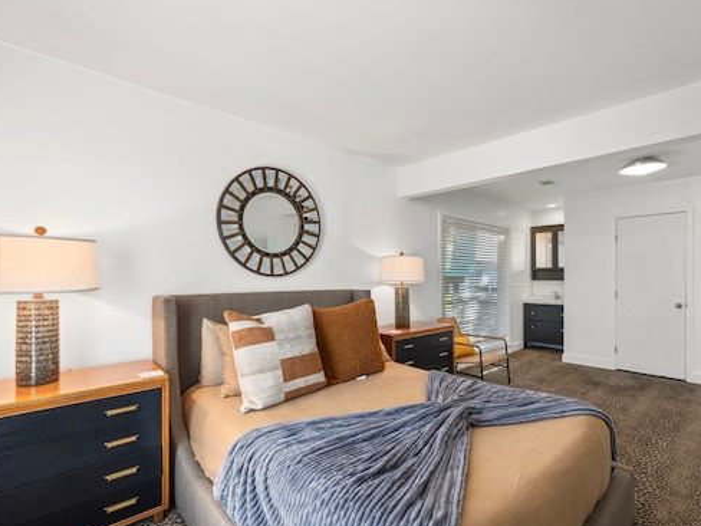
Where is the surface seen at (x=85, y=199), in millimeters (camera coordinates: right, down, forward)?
(-1533, -368, 2411)

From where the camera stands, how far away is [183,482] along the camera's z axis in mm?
1984

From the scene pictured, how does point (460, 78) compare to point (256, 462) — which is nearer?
point (256, 462)

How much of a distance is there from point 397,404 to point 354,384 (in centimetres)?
45

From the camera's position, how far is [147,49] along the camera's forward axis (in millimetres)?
2205

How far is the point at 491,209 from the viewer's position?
5.59 meters

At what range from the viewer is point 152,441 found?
80.4 inches

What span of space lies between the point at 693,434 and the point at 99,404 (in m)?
4.04

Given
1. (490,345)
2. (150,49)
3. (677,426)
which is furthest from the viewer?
(490,345)

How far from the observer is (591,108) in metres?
2.66

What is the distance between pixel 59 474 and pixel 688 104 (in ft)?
13.1

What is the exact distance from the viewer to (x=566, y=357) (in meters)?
5.14

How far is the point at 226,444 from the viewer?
5.63 feet

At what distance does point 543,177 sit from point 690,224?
5.75 feet

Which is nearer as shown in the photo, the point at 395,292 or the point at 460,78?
the point at 460,78

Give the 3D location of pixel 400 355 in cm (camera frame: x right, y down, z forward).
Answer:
(45, 83, 336)

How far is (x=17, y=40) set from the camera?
2197 mm

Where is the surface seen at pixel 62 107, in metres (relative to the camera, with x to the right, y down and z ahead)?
(-1.61, -0.88, 2.37)

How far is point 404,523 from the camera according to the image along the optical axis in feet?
3.18

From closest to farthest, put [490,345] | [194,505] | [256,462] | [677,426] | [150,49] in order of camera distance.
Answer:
[256,462] < [194,505] < [150,49] < [677,426] < [490,345]

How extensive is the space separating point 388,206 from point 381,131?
103 centimetres

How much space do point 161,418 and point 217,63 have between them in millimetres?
1977
